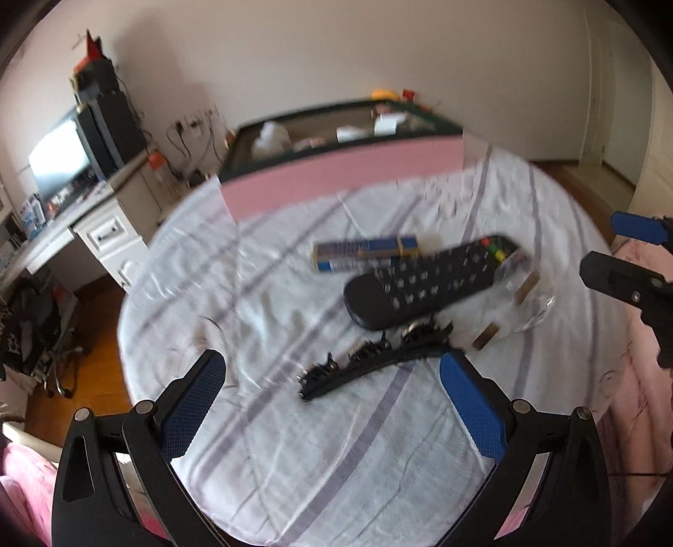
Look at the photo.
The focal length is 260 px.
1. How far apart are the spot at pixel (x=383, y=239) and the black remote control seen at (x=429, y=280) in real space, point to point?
5.0 cm
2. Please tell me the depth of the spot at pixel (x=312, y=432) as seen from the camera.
11.3 cm
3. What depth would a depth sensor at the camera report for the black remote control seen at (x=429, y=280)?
15.4 cm
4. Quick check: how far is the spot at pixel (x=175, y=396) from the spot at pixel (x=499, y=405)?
10.7 cm
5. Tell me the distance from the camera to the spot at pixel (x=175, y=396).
7.0 cm
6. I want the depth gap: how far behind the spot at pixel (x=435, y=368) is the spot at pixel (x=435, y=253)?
4.4 cm
